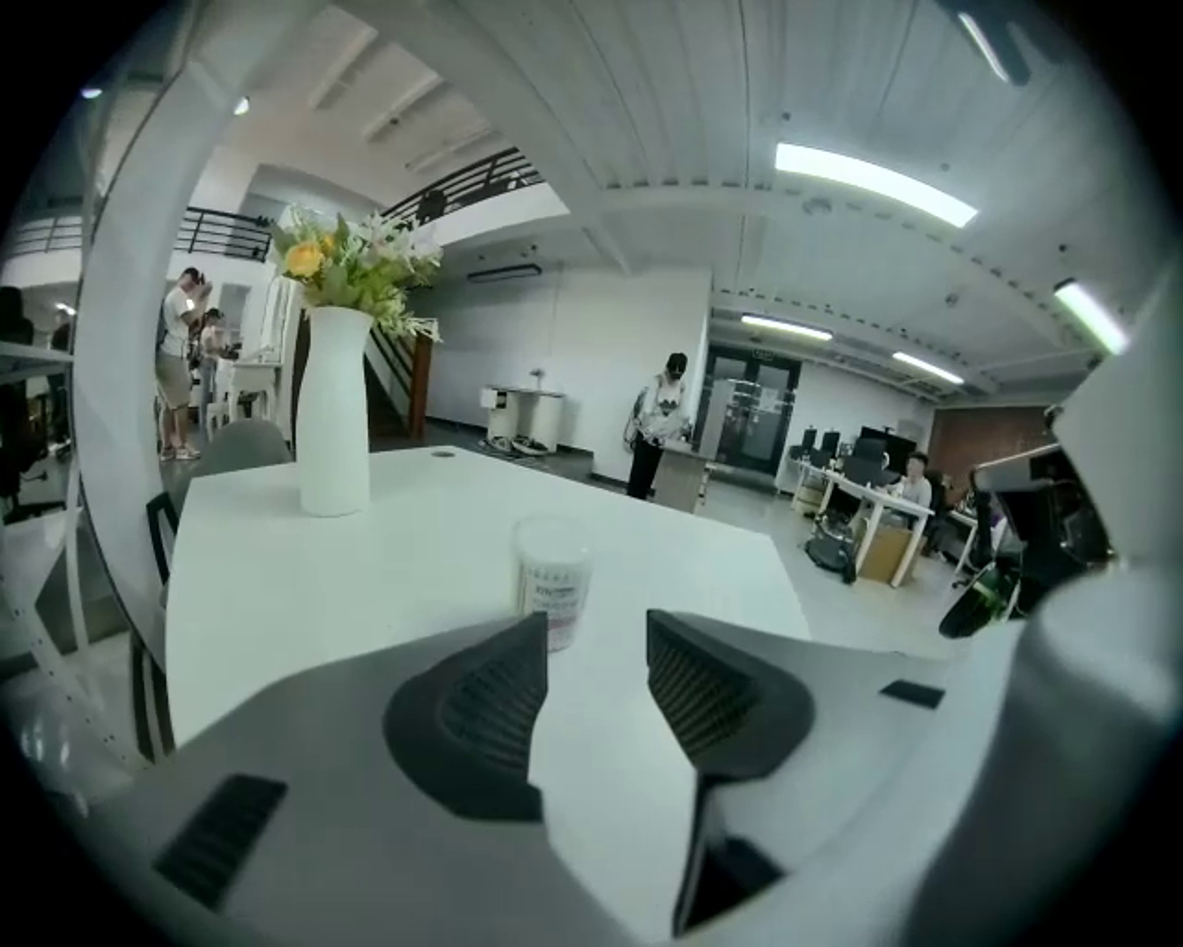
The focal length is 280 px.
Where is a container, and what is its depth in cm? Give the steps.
Position in the image: (553, 578)
Endpoints: (516, 585), (588, 585)
Span in the image = 588 − 516 = 72 px
Actual span ≈ 4.4 cm
Depth = focal length × actual span / span in the image = 280 × 4.4 / 72 = 17.1 cm
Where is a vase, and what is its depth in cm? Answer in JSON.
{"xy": [337, 435], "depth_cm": 25.2}
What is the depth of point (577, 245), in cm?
274.9
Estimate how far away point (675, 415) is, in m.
2.49
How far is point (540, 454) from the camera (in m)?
3.19
